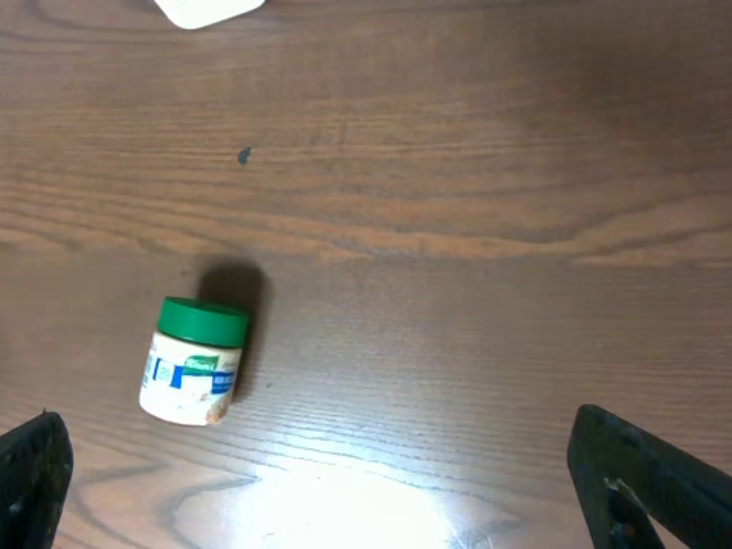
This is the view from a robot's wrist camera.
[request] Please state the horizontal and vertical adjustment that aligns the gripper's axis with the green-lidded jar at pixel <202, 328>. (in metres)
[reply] 0.078 left; 0.110 down
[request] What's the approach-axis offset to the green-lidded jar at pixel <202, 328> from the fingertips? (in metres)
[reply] 0.229
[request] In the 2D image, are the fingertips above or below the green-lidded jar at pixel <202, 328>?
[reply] below
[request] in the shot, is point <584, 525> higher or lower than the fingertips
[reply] lower
